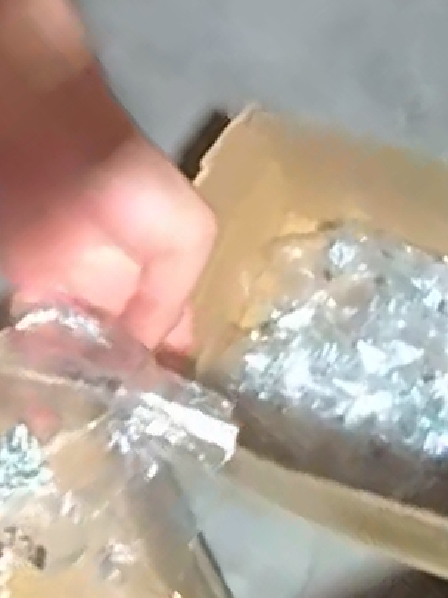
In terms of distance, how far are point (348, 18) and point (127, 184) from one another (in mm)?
766

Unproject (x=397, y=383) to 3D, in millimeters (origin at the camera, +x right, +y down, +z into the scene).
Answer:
(138, 67, 703)

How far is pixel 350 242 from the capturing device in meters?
0.784

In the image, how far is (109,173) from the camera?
34.4cm

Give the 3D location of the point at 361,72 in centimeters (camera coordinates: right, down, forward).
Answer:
(15.6, -25.7, 97.0)

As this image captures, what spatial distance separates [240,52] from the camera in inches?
41.91

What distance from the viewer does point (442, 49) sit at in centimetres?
94.2

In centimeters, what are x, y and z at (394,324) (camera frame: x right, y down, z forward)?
(13.7, 2.0, 70.3)

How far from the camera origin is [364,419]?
719 millimetres

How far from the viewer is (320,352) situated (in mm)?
721

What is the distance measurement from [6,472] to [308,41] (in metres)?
0.821

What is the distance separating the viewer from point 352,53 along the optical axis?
996 mm

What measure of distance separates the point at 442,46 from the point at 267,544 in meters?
0.558

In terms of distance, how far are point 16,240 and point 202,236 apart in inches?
2.85

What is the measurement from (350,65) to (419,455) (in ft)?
1.597

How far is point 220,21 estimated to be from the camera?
110.8cm

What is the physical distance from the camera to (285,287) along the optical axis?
776mm
